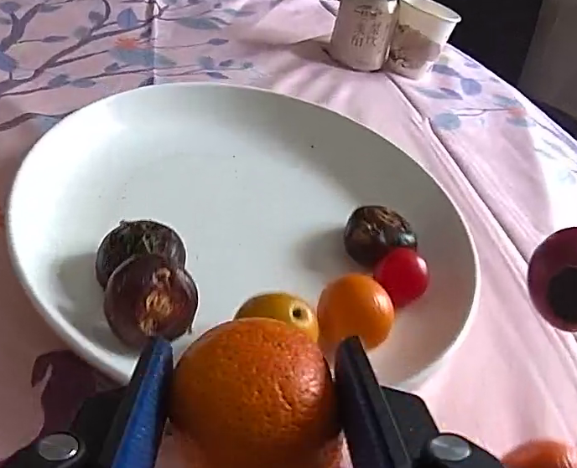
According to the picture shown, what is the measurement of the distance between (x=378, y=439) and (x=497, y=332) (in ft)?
0.768

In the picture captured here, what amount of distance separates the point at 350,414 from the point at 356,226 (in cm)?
19.6

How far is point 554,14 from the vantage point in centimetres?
145.9

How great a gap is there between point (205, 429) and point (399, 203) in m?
0.260

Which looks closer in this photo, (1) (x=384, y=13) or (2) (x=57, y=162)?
(2) (x=57, y=162)

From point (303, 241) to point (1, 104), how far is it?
258mm

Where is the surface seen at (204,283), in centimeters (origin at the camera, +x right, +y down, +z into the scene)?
(-4.3, 2.6, 26.3)

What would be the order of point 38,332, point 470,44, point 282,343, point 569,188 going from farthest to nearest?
point 470,44, point 569,188, point 38,332, point 282,343

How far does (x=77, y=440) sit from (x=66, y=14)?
1.789ft

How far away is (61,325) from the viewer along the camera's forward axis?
0.610ft

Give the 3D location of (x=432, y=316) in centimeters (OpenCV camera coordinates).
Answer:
(7.6, 4.3, 26.4)

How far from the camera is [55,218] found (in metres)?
0.253

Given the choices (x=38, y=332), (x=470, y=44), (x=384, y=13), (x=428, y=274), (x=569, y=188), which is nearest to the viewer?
(x=38, y=332)

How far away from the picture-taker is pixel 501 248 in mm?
353

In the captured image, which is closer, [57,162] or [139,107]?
[57,162]

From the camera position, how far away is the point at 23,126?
0.332m

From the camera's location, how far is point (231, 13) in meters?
0.591

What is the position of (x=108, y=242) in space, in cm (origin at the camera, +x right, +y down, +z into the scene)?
(-8.4, 0.4, 23.1)

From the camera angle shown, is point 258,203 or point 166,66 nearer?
point 258,203

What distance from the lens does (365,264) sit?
0.290 meters

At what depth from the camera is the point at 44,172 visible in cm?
25.8

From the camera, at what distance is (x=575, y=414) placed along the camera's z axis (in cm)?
25.1
